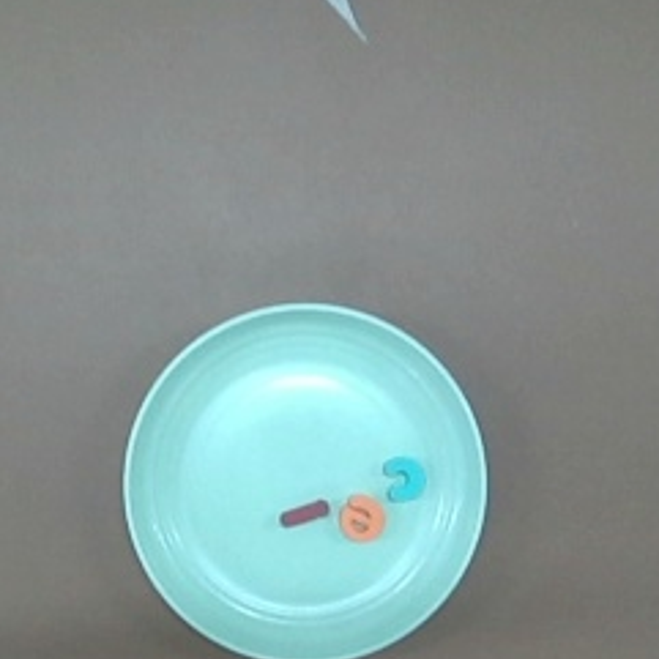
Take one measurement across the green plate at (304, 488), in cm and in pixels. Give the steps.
Real span ≈ 19.7 cm
Edge pixels: (124, 485), (485, 485)
Apparent span = 485 − 124 = 361 px
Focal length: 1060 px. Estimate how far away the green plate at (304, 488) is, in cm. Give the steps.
Distance = focal length × real span / apparent span = 1060 × 19.7 / 361 = 57.8 cm
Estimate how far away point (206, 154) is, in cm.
58.6
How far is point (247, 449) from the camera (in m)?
0.596
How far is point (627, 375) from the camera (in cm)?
60.0
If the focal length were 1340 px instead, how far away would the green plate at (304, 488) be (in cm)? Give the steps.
Distance = focal length × real span / apparent span = 1340 × 19.7 / 361 = 73.1 cm
